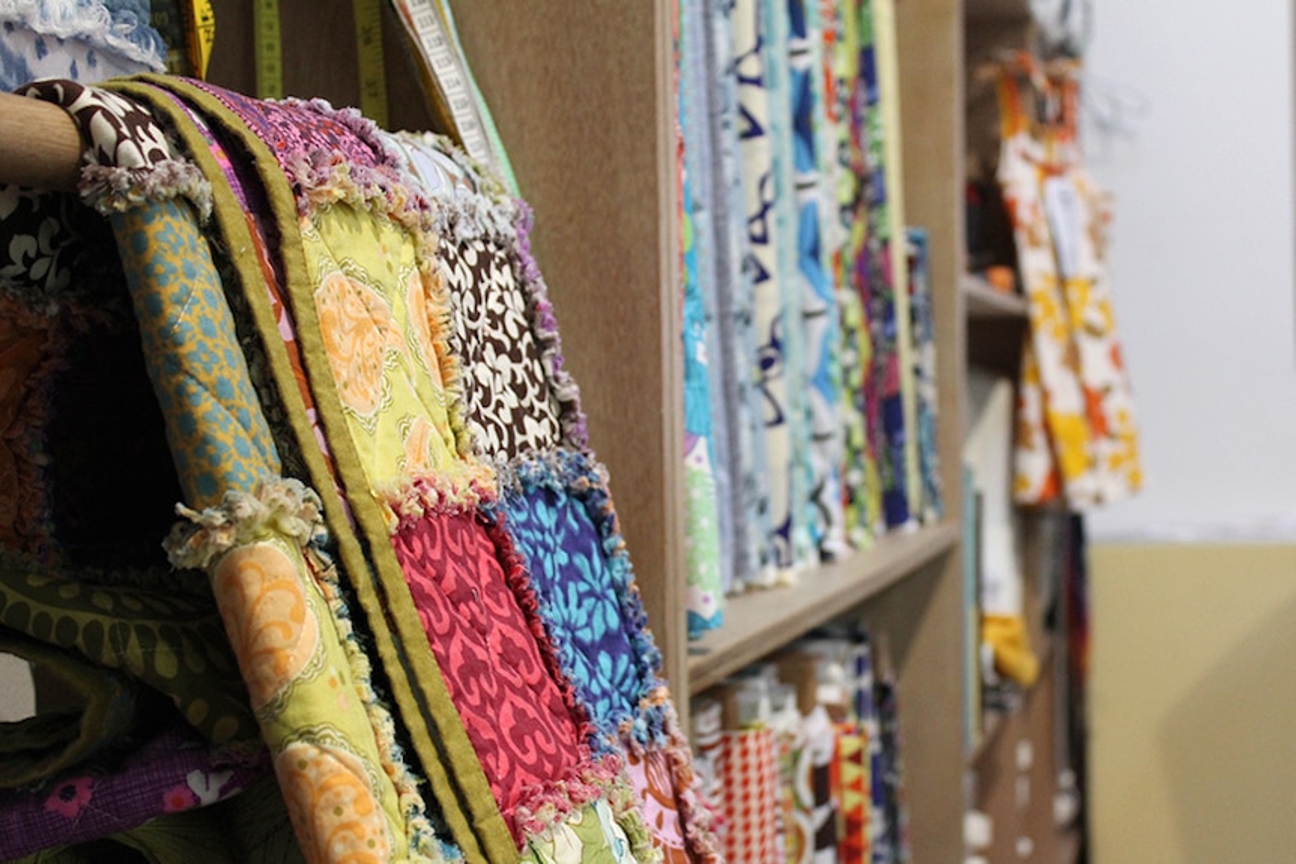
Comparing the hanging garment seen at <1062, 322> and the turquoise blue floral fabric seen at <582, 582>, the smaller distance from the camera belongs to the turquoise blue floral fabric.
Of the two objects, the turquoise blue floral fabric seen at <582, 582> and the hanging garment seen at <1062, 322>, the larger is the hanging garment.
Along the camera's viewing axis, the pink fabric with damask print seen at <489, 655> is 1.04 meters out.
